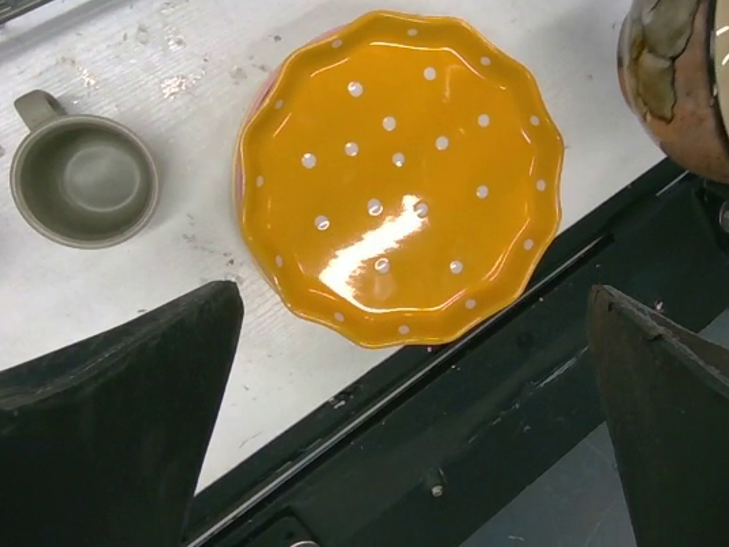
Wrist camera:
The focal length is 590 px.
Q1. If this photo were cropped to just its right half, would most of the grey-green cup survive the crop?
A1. No.

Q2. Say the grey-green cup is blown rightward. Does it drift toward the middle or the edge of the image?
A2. The middle.

